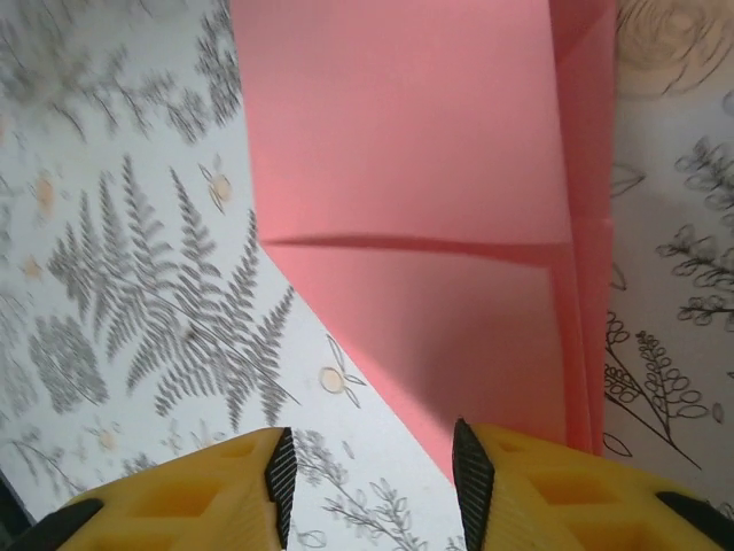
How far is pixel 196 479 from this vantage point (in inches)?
2.73

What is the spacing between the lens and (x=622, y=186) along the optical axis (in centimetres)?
9.0

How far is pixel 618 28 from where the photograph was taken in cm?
8.8

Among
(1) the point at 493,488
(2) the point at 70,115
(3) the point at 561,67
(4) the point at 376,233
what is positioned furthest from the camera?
(2) the point at 70,115

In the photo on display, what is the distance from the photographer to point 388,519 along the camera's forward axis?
13.0cm

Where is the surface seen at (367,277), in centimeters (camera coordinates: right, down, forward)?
(-0.1, 0.1, 12.4)

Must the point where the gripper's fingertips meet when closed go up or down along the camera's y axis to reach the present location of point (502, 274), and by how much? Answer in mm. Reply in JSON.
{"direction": "up", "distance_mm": 36}

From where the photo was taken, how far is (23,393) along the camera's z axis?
0.834ft

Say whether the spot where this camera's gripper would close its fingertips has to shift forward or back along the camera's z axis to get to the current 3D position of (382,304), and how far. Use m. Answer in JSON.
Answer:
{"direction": "forward", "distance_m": 0.029}

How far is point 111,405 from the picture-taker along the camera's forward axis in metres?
0.204

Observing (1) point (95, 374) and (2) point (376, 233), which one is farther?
(1) point (95, 374)

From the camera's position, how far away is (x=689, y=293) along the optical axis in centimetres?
8.6

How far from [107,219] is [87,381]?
8.2 centimetres

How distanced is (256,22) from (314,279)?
0.079 metres

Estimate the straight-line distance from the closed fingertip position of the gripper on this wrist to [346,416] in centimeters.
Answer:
4.2

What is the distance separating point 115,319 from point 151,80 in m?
0.101

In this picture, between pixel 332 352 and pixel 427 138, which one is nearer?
pixel 427 138

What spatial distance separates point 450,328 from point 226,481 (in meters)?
0.064

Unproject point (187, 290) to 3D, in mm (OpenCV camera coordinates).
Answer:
(-68, 6, 166)

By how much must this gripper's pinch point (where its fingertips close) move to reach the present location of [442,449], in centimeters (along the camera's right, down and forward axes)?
(1.8, 1.0, 2.4)

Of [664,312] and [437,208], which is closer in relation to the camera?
[664,312]

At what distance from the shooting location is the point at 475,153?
103mm

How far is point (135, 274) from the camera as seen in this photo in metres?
0.183

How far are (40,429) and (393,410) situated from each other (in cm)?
23.2

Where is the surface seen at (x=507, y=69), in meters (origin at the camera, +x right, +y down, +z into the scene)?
(0.030, -0.045, 0.097)

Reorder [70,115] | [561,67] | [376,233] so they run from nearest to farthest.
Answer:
[561,67], [376,233], [70,115]

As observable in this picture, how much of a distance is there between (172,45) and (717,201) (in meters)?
0.167
